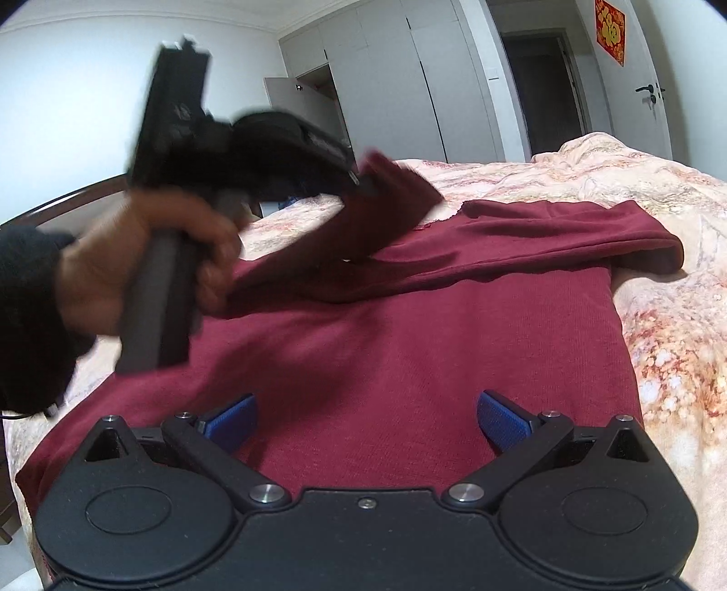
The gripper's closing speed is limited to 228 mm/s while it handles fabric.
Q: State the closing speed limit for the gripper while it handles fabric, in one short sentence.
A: The closing speed limit is 228 mm/s.
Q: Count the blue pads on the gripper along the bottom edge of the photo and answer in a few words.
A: Two blue pads
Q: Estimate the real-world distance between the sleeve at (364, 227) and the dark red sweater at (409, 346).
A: 126 millimeters
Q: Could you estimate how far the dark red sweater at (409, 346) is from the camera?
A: 191 millimeters
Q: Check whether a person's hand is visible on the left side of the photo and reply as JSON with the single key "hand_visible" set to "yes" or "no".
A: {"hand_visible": "yes"}
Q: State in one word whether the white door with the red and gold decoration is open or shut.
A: Open
